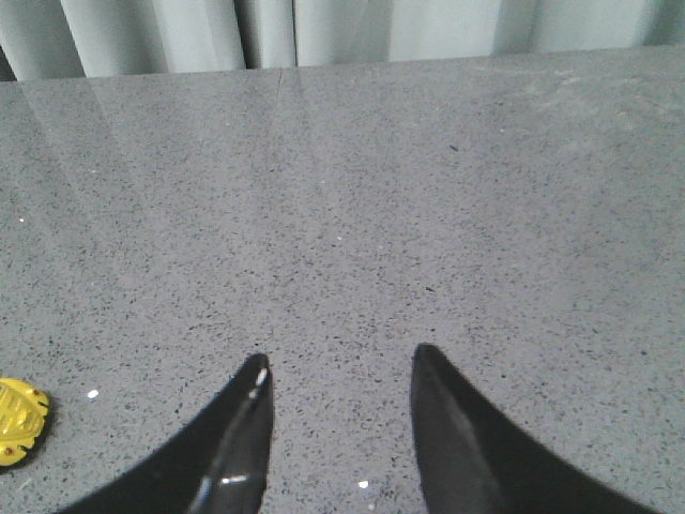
From the camera's viewpoint, is the spot at pixel (240, 69) closer in than the spot at pixel (74, 135)? Answer in JSON.
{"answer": false}
Please compute the straight-line distance between the spot at pixel (536, 138) and the spot at pixel (105, 236). [cm] Round it. Answer in JSON.
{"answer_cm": 37}
is the spot at pixel (221, 364) behind the spot at pixel (105, 236) depth-wise
Answer in JSON.
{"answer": false}
From the camera, how far is the spot at pixel (444, 149) in cm? Round it. Answer in JSON.
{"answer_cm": 46}
What distance separates the spot at pixel (536, 138) from the camera in cm? Round it. Answer in JSON.
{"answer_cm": 46}
